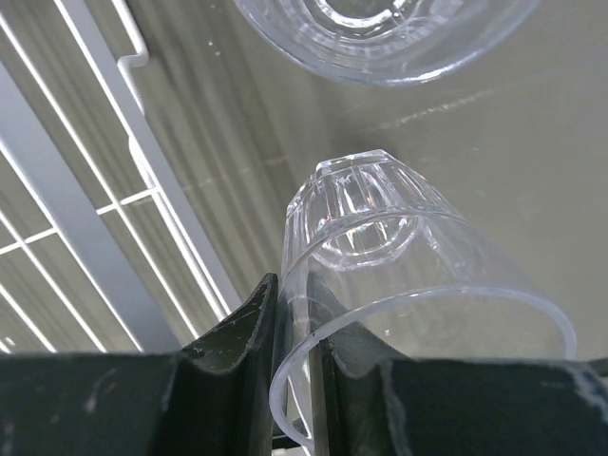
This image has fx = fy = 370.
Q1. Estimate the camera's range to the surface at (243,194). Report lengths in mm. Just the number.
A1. 195

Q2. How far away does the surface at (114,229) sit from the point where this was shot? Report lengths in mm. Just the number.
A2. 207

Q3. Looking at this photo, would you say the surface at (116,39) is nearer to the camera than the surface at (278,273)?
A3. Yes.

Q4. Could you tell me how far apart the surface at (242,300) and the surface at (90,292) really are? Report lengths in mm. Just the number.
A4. 94

